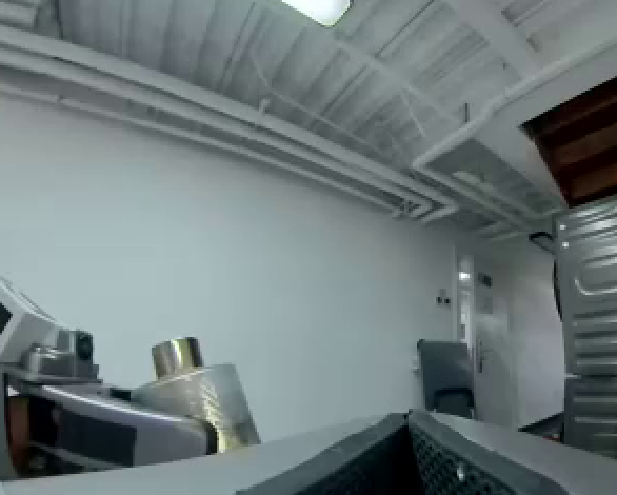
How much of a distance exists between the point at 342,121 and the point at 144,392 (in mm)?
2375

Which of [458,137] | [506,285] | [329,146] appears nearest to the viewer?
[458,137]

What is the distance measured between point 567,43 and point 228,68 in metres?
1.995

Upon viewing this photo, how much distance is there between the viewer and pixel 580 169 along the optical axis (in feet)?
5.335

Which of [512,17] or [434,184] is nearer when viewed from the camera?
[512,17]

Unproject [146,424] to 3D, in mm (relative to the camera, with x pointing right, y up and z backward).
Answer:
(-83, -83, -144)

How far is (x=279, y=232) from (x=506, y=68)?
1831mm

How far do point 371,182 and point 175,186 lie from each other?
137.4 cm

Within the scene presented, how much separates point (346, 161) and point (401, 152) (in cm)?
56.4

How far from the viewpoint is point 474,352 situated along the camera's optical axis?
2633 mm

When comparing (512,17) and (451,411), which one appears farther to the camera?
(451,411)

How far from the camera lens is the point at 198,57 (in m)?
1.930

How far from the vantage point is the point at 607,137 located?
1.360 meters

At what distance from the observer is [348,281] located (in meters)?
2.399

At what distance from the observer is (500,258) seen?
326.4 centimetres

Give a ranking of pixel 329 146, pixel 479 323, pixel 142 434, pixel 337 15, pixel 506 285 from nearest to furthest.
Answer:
pixel 142 434 < pixel 337 15 < pixel 329 146 < pixel 479 323 < pixel 506 285

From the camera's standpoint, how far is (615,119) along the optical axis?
1.284 meters

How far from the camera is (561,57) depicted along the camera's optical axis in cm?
112.3

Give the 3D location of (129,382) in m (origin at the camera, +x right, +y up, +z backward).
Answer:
(-1.012, -0.711, -1.658)

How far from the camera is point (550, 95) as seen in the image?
4.319 feet

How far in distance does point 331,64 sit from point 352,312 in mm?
1707

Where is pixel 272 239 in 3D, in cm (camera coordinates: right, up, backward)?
(-24.8, 5.8, -225.0)

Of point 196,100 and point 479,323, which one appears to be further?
point 479,323
